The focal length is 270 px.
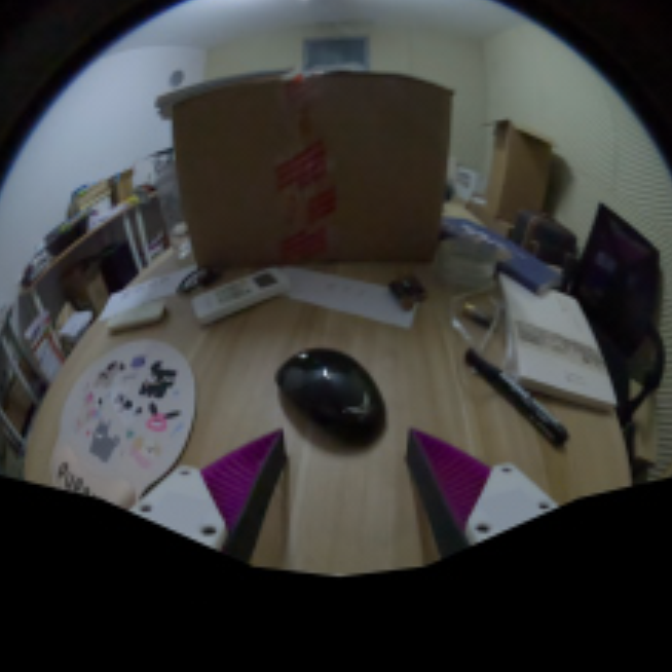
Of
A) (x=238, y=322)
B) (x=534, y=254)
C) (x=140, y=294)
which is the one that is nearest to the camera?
(x=238, y=322)

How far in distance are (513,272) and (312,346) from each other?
0.345m

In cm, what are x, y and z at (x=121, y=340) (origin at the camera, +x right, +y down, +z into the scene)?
(-31.0, 0.8, 29.6)

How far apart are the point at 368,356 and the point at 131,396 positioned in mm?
263

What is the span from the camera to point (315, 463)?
187 mm

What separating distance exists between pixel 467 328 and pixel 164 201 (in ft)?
1.908

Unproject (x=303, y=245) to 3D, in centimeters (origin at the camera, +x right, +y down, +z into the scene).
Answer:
(-5.0, -14.1, 40.1)

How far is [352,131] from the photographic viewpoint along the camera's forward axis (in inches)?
11.11

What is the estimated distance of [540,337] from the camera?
0.261 meters

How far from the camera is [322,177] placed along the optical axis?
328mm

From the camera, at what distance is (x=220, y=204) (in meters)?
0.347

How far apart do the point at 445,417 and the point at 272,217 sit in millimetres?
347

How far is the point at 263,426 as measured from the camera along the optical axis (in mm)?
212

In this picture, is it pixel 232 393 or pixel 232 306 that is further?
pixel 232 306

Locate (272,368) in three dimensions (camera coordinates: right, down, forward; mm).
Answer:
(-63, 32, 261)

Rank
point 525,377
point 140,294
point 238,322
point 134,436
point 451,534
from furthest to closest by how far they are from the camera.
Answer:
point 140,294 > point 238,322 > point 525,377 > point 134,436 > point 451,534

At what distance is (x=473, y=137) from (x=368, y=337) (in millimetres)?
3879

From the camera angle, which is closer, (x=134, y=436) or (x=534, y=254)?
(x=134, y=436)

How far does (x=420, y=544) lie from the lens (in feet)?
0.440

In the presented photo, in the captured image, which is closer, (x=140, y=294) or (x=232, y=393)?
(x=232, y=393)

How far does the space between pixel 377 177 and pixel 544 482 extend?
413 mm

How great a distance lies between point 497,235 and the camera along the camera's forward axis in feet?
1.736

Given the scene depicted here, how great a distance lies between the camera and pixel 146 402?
0.219m
